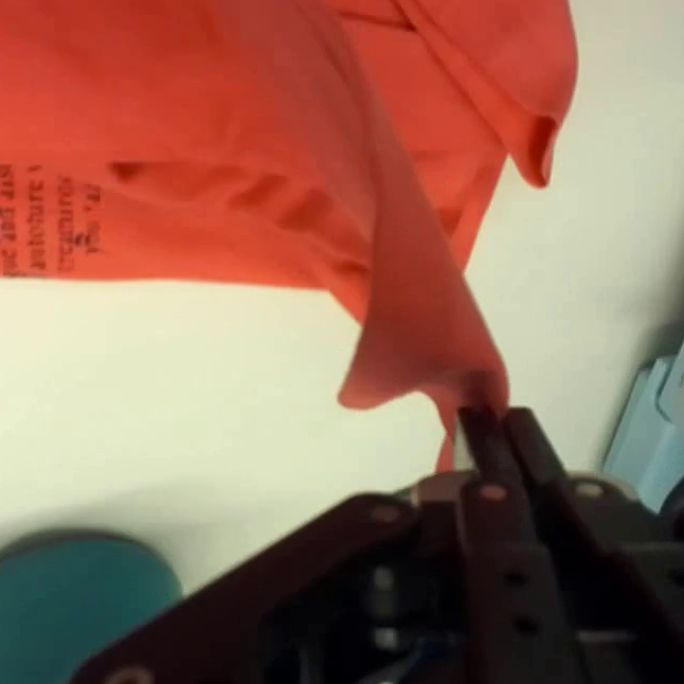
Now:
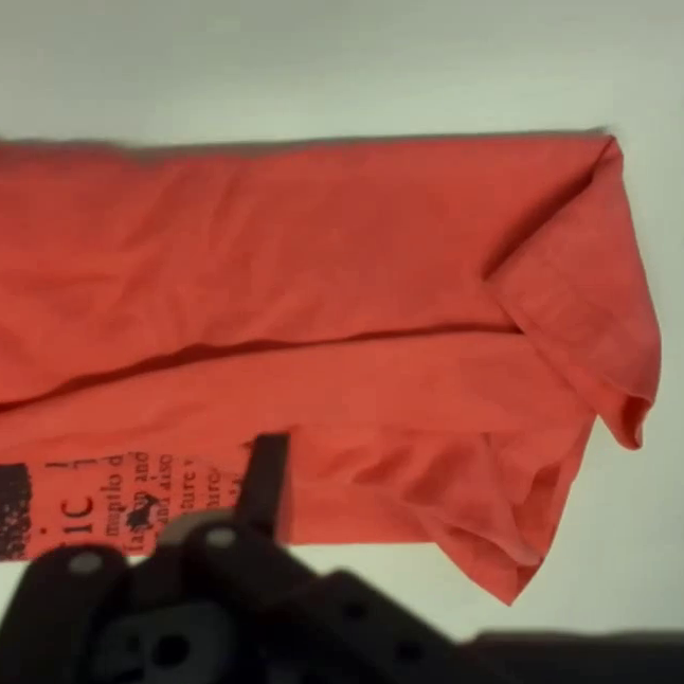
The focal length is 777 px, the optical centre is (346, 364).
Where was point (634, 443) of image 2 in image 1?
[541, 179]
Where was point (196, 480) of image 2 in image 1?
[44, 190]
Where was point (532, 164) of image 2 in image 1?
out of view
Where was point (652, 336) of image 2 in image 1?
[567, 48]
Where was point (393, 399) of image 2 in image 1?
[266, 103]
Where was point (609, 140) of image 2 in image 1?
out of view
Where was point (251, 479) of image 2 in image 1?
on the gripper
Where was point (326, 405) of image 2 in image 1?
[186, 102]
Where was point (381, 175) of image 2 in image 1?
out of view
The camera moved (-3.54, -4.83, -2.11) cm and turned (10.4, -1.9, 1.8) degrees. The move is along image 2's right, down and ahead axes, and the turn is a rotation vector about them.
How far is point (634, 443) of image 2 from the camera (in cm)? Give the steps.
In image 1: (541, 179)
Lens distortion: small
With the camera's turn undone = (541, 179) rotated by (-10.4, 1.9, -1.8) degrees = (559, 316)
Disparity in y = 316 − 443 = -127 px
Pixels from centre = 316 − 364 = -48 px
Depth = (focal length × move down − pixels from centre × move ahead) / disparity = (777 × (-4.83) − (-48) × (-2.11)) / (-127) = (-3752.91 − 101.28) / (-127) = -3854.19 / (-127) = 30.3 cm
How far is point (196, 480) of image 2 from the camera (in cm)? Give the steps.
In image 1: (44, 190)
Lens distortion: small
With the camera's turn undone = (44, 190) rotated by (-10.4, 1.9, -1.8) degrees = (77, 344)
Disparity in y = 344 − 480 = -136 px
Pixels from centre = 344 − 364 = -20 px
Depth = (focal length × move down − pixels from centre × move ahead) / disparity = (777 × (-4.83) − (-20) × (-2.11)) / (-136) = (-3752.91 − 42.2) / (-136) = -3795.11 / (-136) = 27.9 cm
